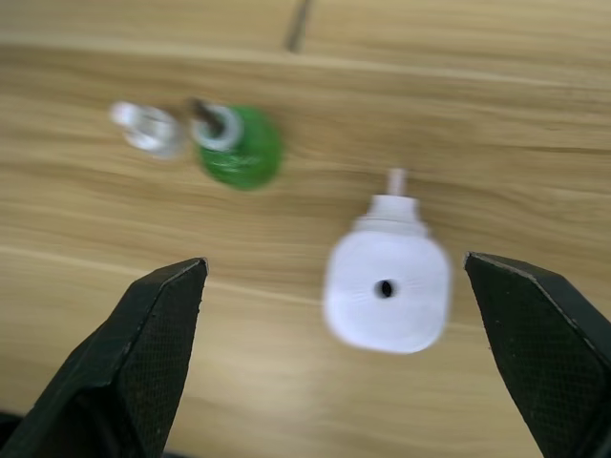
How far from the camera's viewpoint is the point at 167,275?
8.2cm

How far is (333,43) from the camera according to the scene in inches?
8.60

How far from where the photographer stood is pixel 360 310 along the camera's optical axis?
6.27 inches

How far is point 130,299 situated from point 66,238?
208 mm

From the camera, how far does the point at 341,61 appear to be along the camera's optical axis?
0.217 meters

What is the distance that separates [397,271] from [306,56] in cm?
14.0

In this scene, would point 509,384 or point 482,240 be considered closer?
point 509,384

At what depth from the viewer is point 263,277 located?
0.700ft

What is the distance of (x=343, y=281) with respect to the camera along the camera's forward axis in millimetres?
163

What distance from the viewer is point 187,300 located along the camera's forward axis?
0.086m

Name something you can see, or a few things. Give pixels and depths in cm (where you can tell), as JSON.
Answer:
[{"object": "small white cap", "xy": [147, 127], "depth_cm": 20.5}, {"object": "wooden tabletop", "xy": [285, 383]}]

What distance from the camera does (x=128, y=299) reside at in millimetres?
71

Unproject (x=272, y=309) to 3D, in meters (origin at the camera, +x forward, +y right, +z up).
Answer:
(0.211, -0.019, -0.046)

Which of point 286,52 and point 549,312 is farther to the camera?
point 286,52

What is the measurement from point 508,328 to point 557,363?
0.054ft

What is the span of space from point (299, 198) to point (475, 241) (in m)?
0.098

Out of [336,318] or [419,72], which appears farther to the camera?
[419,72]

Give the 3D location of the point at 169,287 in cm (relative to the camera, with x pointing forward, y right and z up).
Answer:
(7.5, -2.8, -1.2)
